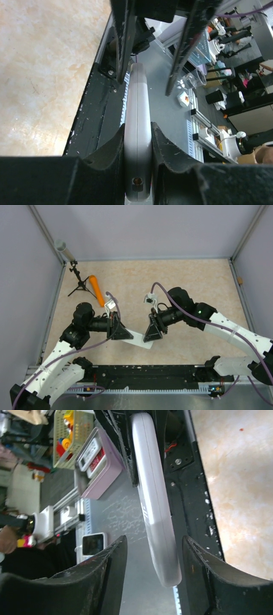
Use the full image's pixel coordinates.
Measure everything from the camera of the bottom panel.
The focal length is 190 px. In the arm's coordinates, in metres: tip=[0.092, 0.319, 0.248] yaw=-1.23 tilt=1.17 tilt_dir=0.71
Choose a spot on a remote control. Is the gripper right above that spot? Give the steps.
Remote control: at (149, 482)
Going straight down, the gripper lands at: (155, 539)
Error right in the picture ≈ 0.015 m, ignoring height (the point only appears left of the landing spot because of the viewpoint)
Error up in the picture ≈ 0.038 m
Picture right, in the arm's axes = (cos(yaw), sin(yaw)) = (cos(-1.23), sin(-1.23)) = (0.334, -0.942)
Picture up, in the arm's axes = (-sin(yaw), cos(yaw)) = (0.942, 0.334)
Move = error right * picture right + error up * picture up = 0.015 * (0.334, -0.942) + 0.038 * (0.942, 0.334) = (0.041, -0.001) m
New position = tip + move = (0.092, 0.319) + (0.041, -0.001) = (0.133, 0.318) m
Length of the move = sqrt(0.041^2 + (-0.001)^2) = 0.041 m
Lined up (within 0.02 m)? 0.041 >= 0.02, so no
